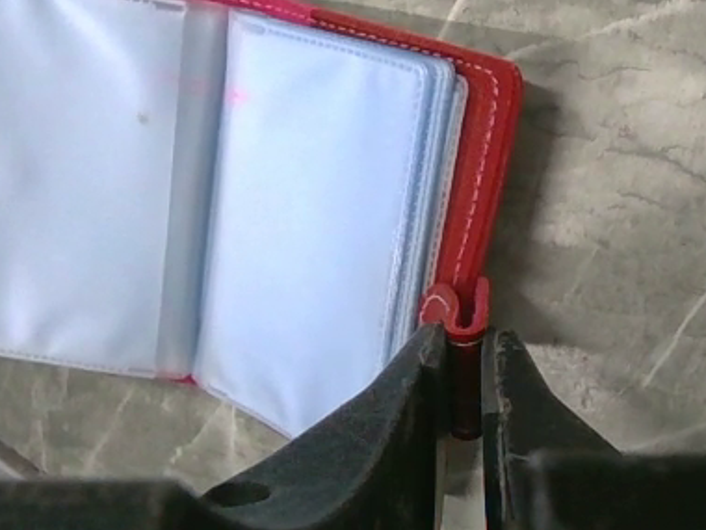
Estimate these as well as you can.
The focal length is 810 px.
So how far away from us is the point at (378, 281) in this picture (mm)? -> 169
Work out how far the point at (621, 330) is from the point at (588, 404). I need it in mm. -> 18
Not the pixel distance, the real one: how far is the point at (235, 279) from the point at (378, 281) (mm)? -> 40
Of the point at (621, 330) and the point at (82, 309), which one is farther from the camera? -> point at (82, 309)
